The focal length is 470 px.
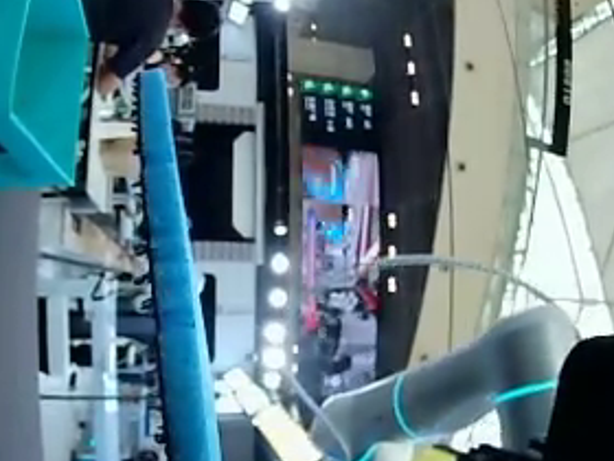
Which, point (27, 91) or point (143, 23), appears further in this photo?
point (143, 23)

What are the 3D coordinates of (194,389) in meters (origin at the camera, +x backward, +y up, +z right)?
(-0.069, -0.025, -0.018)

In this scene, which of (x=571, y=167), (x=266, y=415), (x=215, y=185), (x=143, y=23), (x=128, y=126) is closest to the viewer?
(x=143, y=23)

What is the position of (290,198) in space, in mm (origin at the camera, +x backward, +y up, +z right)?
(-6892, 472, -235)

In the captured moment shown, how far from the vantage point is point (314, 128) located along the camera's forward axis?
276.19 inches

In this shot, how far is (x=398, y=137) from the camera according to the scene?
6889mm

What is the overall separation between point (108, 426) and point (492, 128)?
18.319ft

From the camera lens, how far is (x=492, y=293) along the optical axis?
18.274ft

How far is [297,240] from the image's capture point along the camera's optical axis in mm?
6832

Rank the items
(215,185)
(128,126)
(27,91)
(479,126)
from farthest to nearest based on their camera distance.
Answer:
(215,185)
(479,126)
(128,126)
(27,91)

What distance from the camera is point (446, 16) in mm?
6147

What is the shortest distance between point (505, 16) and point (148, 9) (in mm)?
5583

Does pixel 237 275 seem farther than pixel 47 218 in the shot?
Yes

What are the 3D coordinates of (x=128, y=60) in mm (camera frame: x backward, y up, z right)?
(-1821, 767, -730)

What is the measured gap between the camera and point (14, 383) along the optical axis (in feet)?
2.357

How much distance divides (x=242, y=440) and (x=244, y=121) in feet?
15.333

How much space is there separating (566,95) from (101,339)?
5.971 m

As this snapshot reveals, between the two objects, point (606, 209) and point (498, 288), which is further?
point (498, 288)

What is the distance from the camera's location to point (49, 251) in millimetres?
2405

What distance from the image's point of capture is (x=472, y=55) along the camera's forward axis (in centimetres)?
564.7

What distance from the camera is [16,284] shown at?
2.508ft

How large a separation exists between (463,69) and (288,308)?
419.5 centimetres

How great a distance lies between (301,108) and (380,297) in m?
3.087
